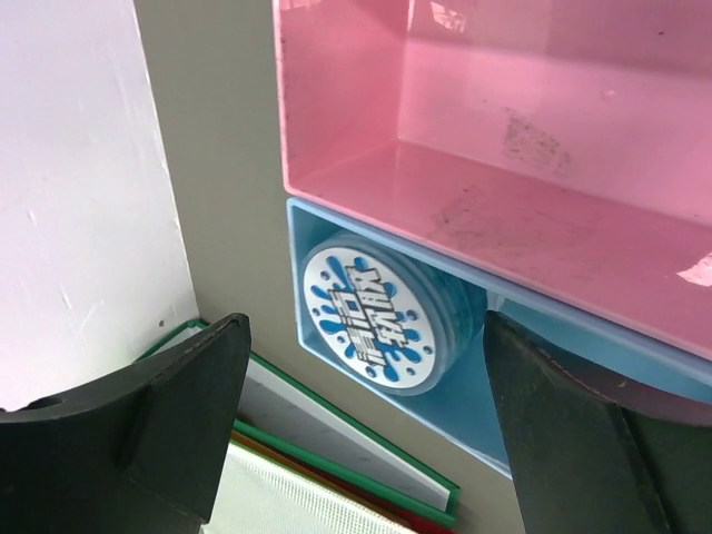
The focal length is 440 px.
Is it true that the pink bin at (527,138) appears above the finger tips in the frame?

yes

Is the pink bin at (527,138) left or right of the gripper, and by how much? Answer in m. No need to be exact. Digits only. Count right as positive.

+0.06

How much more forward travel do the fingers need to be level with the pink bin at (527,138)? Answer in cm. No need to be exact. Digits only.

6

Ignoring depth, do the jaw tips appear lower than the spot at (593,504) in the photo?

no

